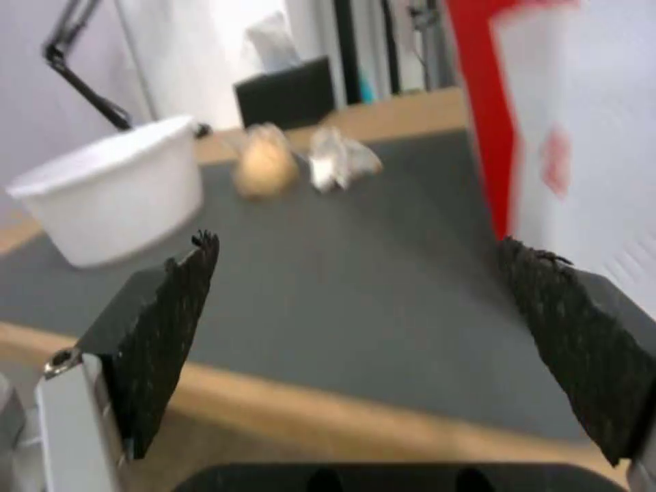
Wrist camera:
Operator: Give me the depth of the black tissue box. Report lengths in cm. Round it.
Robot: 73
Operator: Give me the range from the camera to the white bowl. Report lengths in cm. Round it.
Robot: 38
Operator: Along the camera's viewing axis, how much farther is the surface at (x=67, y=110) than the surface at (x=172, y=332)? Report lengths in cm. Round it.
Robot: 96
